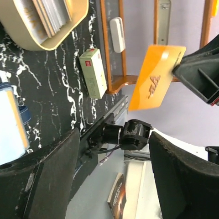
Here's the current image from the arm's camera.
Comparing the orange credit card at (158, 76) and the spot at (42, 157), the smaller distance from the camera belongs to the spot at (42, 157).
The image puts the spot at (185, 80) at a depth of 220 millimeters.
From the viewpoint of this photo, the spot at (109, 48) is 560 millimeters away.
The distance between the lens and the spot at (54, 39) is 281 millimeters.
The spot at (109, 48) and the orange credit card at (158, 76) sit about 390 millimeters from each other.
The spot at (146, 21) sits 659 millimeters from the camera.
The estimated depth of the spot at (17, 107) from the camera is 244 millimeters.
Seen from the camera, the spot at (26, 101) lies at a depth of 283 millimeters.
